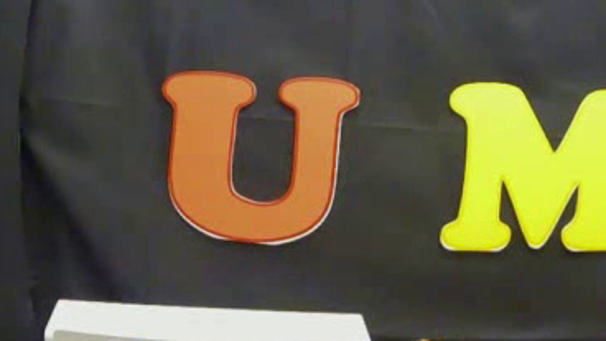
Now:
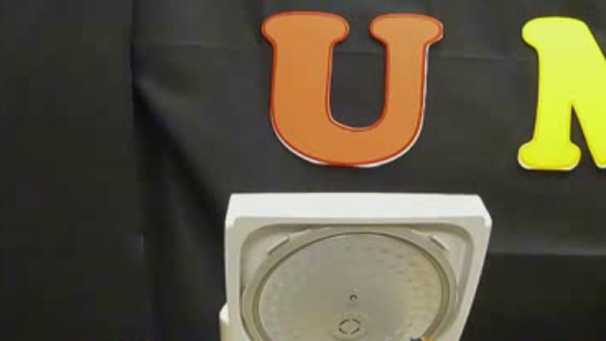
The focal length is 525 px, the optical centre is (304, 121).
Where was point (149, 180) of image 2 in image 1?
[40, 244]
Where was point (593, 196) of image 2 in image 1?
[524, 278]
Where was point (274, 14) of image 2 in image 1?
[176, 72]
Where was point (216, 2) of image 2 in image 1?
[116, 56]
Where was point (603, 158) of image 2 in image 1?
[536, 238]
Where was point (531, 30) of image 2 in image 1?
[460, 97]
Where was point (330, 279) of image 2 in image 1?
out of view
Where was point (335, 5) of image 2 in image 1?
[243, 65]
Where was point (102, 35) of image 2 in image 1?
out of view
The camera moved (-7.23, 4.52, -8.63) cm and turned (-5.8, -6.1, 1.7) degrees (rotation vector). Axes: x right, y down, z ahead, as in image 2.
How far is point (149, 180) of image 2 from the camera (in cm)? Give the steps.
Match in image 1: (40, 244)
Lens distortion: too large to triangulate
Depth: about 100.5 cm
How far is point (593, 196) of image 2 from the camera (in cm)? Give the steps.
Match in image 1: (524, 278)
Lens distortion: too large to triangulate
Depth: about 80.2 cm
